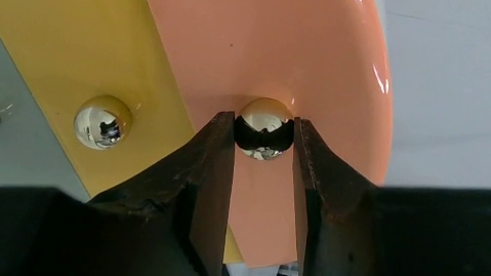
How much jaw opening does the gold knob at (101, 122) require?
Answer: That'd be about 2.3 cm.
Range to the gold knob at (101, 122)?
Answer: About 16.5 cm from the camera.
